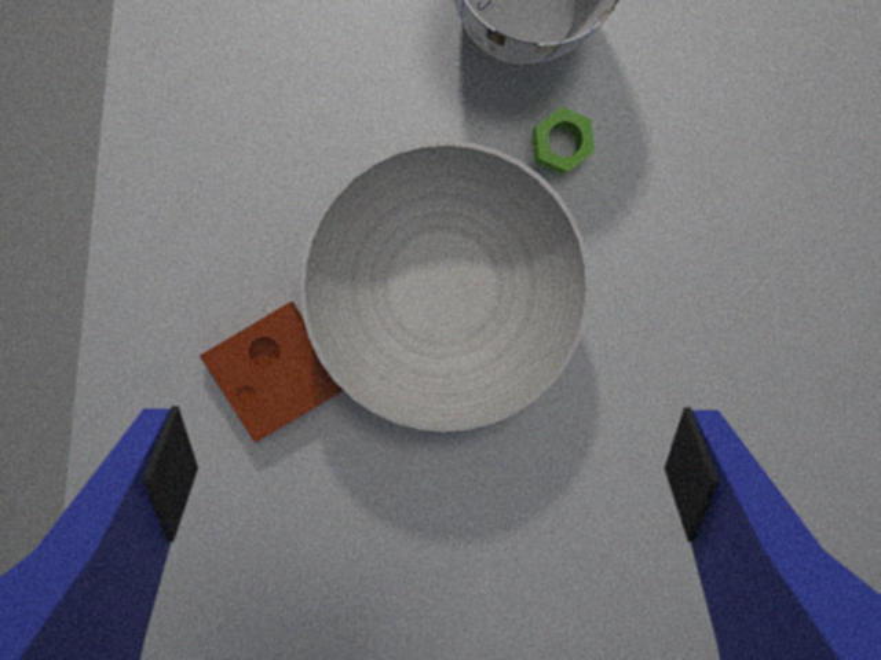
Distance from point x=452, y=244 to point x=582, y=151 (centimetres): 11
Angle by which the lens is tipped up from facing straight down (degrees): 6
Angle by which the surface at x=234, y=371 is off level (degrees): 0
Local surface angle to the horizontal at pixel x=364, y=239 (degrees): 44
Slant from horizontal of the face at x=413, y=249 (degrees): 1
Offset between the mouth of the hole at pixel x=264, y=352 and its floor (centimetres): 1
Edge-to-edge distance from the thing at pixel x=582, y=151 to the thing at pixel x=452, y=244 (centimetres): 3
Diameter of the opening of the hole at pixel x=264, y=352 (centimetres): 2
